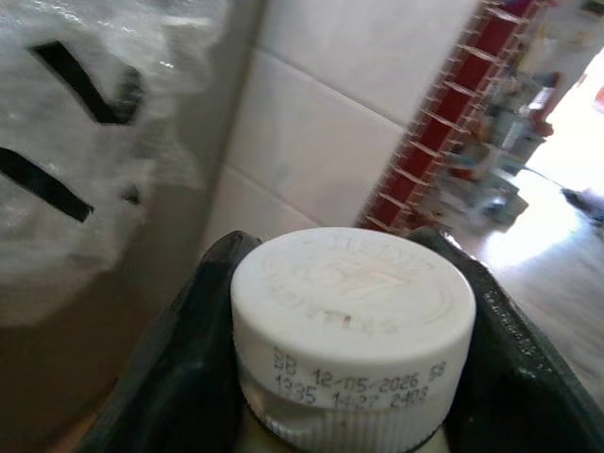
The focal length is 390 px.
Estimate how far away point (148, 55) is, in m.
0.24
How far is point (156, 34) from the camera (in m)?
0.25
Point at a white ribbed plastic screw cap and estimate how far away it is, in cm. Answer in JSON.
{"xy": [352, 326], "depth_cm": 5.7}
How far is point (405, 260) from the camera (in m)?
0.07
